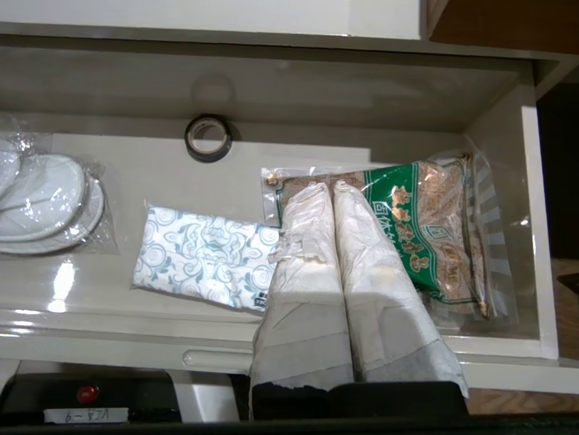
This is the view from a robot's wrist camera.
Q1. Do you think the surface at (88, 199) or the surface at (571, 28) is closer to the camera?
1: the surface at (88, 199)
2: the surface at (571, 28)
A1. 2

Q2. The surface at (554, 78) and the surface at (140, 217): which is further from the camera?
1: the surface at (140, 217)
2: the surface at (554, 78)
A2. 1

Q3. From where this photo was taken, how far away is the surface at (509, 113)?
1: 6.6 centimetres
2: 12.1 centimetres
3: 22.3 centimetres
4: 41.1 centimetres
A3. 4

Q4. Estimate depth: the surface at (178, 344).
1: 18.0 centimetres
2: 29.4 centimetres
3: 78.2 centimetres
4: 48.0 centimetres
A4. 2

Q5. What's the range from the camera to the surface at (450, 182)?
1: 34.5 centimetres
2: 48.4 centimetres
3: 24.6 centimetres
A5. 2

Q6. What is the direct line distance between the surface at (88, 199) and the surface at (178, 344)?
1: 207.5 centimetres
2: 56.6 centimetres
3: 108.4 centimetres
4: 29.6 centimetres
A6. 4

